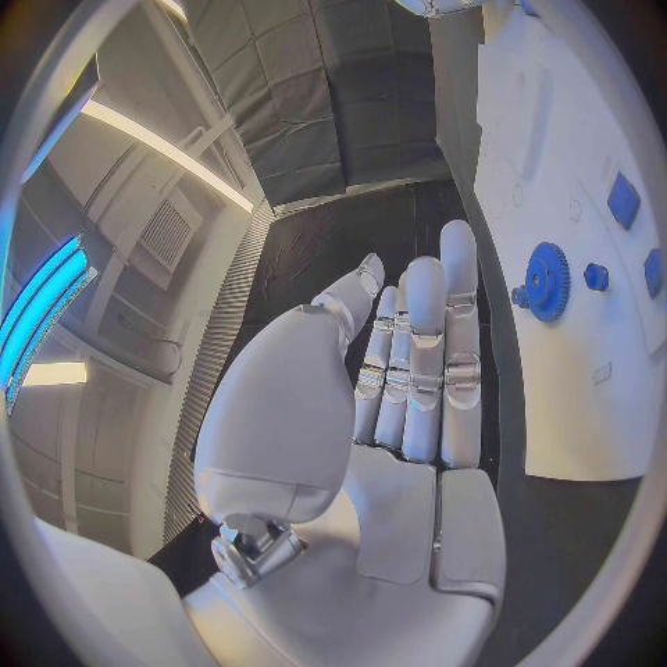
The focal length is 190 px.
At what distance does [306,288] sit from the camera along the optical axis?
955 mm

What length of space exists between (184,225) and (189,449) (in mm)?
1698

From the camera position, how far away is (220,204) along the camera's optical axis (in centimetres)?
189.4

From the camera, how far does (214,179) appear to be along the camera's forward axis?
3.828 ft

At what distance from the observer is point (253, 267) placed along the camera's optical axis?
1.227 m

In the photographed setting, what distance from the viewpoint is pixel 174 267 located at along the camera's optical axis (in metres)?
1.421

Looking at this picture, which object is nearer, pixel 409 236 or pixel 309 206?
pixel 409 236

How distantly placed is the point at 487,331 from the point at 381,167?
0.969 m

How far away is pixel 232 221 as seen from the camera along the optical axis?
67.14 inches

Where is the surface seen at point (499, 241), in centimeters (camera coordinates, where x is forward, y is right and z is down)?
(20.4, 24.2, -11.3)

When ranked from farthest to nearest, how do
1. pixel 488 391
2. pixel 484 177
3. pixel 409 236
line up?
1. pixel 409 236
2. pixel 488 391
3. pixel 484 177

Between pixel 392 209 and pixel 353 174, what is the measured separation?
0.360m

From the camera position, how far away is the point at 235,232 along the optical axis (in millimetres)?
1581

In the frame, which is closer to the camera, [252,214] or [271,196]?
[271,196]

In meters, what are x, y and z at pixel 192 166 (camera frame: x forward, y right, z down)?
(0.948, -1.081, -1.023)

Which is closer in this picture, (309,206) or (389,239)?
(389,239)

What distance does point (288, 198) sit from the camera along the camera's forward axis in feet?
3.960

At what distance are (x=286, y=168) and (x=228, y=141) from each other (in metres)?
1.752

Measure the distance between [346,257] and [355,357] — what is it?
434 millimetres

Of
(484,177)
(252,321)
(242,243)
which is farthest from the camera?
(242,243)

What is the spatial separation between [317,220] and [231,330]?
792 mm

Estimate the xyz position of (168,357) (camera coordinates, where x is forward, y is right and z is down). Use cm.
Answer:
(125.6, -146.2, 15.1)

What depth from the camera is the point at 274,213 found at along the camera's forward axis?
1390mm
